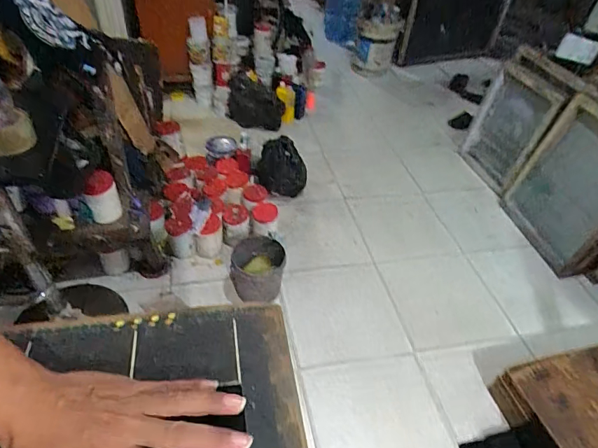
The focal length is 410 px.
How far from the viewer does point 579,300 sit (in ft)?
5.34

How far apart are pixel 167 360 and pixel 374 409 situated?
1063mm

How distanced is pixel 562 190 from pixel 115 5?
2241mm

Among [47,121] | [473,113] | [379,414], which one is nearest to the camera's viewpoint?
[47,121]

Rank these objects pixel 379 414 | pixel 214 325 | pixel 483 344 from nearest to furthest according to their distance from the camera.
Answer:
pixel 214 325 → pixel 379 414 → pixel 483 344

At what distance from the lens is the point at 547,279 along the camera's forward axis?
1.65 m

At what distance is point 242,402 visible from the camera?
33.6 cm

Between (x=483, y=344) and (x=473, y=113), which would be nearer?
(x=483, y=344)

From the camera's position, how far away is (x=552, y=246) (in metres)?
1.75

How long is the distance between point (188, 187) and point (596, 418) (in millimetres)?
1580

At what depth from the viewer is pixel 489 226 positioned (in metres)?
1.89

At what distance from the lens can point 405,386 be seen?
53.36 inches

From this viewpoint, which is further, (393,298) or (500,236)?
(500,236)

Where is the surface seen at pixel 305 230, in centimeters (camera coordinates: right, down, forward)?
(2.8, 3.0, 182.7)

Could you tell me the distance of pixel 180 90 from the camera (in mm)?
2353

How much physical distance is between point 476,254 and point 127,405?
162.7 centimetres

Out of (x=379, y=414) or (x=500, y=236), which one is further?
(x=500, y=236)

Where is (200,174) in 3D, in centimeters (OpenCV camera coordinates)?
(-42.7, -21.4, 177.2)

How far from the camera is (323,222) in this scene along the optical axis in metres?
1.86

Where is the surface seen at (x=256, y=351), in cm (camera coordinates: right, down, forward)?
(-4.2, 12.7, 40.9)

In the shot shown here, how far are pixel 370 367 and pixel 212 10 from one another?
1.84m

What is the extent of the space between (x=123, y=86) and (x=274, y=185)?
765 millimetres

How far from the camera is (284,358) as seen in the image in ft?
1.32
